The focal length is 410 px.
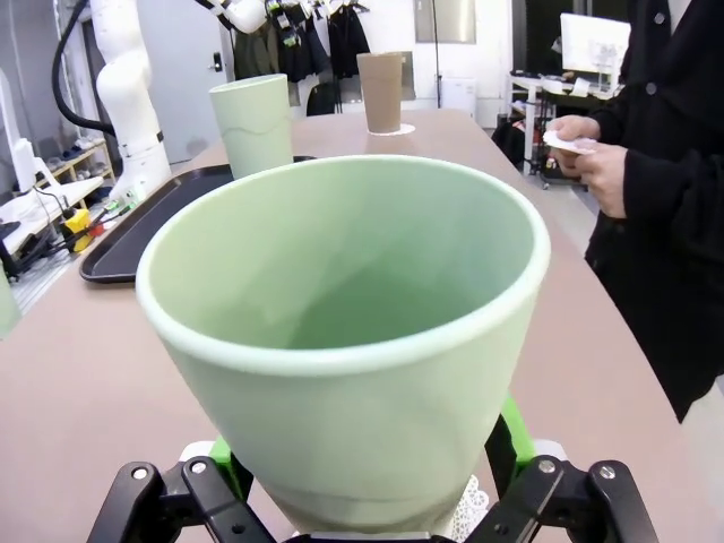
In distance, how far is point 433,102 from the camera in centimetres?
387.3

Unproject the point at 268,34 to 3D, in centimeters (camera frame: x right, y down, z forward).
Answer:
(-89.1, -236.0, 326.4)

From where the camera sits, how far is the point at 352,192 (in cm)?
11.5

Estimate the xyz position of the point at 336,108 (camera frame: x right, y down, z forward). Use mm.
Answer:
(-273, -1774, 3805)

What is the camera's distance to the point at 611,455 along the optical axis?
18.9cm

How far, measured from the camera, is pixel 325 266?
123 mm

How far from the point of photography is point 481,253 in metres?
0.102

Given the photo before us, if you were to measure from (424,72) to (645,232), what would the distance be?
151.68 inches

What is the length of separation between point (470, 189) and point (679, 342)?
0.515m

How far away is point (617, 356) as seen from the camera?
0.248 meters

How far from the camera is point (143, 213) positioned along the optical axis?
0.533 meters

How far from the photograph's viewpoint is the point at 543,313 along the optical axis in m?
0.294

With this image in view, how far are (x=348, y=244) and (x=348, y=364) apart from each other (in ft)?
0.243

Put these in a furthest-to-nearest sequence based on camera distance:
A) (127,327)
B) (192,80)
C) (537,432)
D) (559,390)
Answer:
(192,80), (127,327), (559,390), (537,432)

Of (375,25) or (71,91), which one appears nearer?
(71,91)

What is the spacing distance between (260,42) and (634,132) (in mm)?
3774

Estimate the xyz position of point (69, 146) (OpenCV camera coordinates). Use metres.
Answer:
(-2.798, -1.338, 3.029)

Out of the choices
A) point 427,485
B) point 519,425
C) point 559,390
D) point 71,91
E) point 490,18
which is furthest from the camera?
point 490,18

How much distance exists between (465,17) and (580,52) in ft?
5.051

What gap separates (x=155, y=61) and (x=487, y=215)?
464.3cm

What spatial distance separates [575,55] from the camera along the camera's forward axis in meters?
2.297

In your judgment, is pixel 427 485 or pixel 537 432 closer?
pixel 427 485

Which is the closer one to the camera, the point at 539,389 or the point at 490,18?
the point at 539,389
